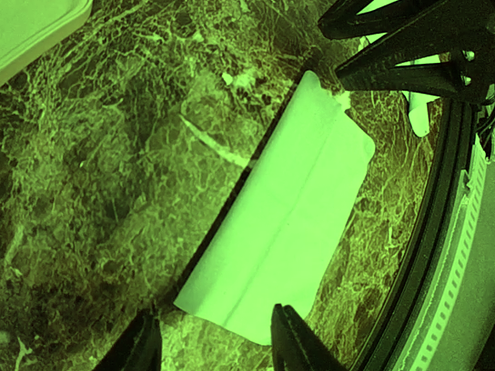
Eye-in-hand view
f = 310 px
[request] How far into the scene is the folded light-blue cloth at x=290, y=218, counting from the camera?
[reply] I'd estimate 5.9 inches.
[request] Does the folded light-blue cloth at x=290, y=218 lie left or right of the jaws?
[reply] The answer is right.
